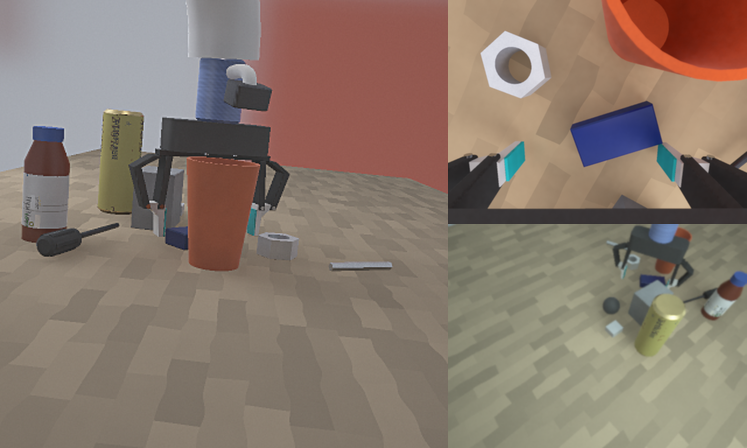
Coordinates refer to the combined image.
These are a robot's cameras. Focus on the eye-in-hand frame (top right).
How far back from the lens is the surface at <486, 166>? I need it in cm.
About 10.1 cm.
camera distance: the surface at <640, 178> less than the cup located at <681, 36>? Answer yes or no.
No.
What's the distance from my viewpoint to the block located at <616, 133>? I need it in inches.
About 5.4 in.
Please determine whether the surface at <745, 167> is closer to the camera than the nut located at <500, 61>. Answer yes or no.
No.
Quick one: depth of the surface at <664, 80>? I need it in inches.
About 5.8 in.
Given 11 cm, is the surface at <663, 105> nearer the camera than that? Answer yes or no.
No.
